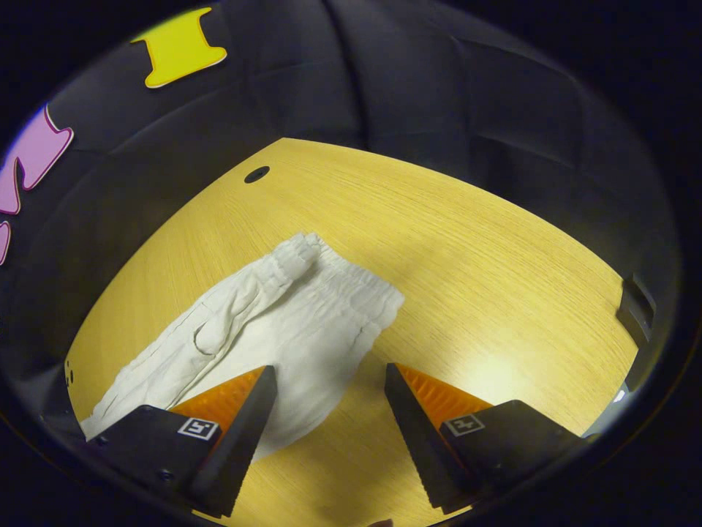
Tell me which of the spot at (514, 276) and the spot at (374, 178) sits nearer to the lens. spot at (514, 276)
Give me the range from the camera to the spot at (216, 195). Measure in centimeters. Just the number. 40.0
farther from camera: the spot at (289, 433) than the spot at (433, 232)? Nope
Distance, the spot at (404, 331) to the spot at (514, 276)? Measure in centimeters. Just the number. 10.5
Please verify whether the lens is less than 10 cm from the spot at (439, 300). Nope
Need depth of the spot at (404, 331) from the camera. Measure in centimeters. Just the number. 16.0
